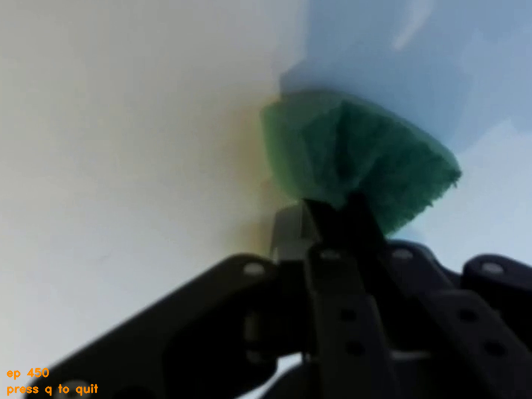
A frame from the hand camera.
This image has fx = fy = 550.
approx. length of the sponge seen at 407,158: 59 mm
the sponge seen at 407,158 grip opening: 32 mm
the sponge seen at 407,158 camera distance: 159 mm
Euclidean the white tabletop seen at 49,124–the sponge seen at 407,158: 106 mm
